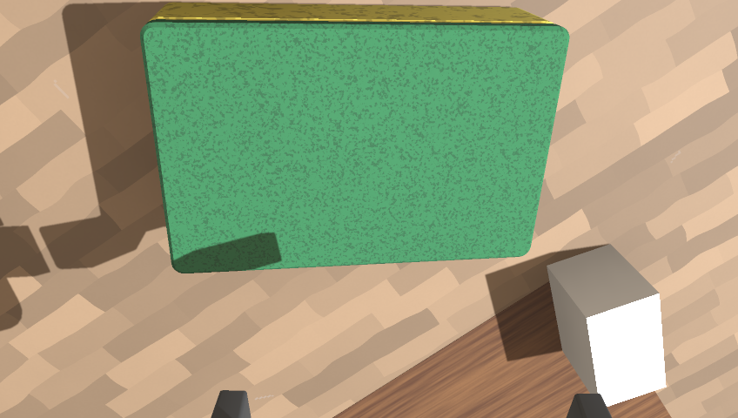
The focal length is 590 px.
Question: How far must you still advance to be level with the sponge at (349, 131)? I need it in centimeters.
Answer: ~7.2 cm

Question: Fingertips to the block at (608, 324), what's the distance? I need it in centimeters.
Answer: ~12.1 cm

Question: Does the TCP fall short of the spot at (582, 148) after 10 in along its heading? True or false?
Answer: False

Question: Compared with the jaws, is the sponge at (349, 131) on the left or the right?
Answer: Left

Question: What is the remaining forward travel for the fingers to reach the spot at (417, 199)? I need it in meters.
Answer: ~0.071 m

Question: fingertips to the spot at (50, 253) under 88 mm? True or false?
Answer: False

